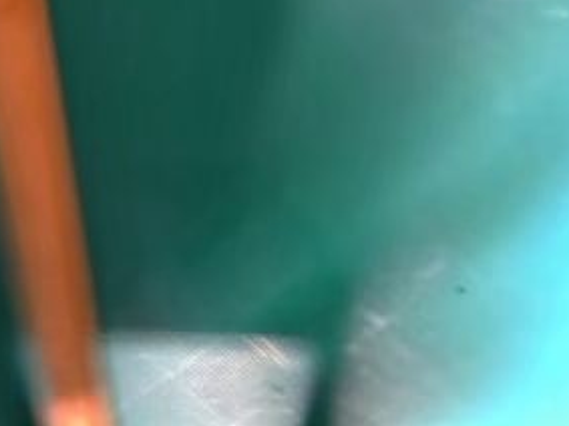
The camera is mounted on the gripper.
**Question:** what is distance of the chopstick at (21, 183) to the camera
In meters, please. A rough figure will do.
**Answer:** I'd say 0.07 m.

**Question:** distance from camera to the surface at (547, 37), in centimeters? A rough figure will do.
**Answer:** It's roughly 7 cm from the lens.

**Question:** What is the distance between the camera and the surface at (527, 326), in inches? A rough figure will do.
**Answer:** It's 4 in away.

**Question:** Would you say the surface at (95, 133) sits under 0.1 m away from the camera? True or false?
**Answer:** true

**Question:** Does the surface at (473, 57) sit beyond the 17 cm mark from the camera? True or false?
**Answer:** false

